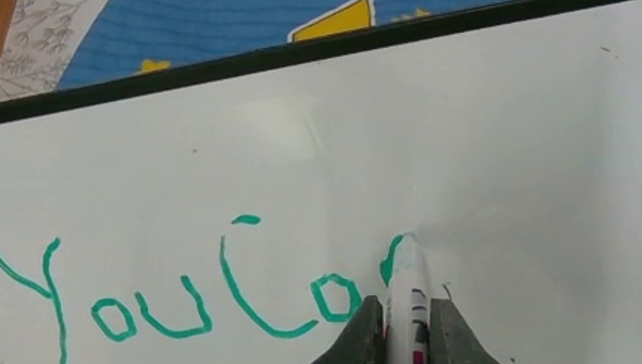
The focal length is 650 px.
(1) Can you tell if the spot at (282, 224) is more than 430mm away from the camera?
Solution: no
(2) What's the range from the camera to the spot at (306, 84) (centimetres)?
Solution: 18.7
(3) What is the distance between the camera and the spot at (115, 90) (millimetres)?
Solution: 199
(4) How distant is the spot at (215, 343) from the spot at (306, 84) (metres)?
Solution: 0.099
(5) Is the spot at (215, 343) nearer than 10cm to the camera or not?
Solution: no
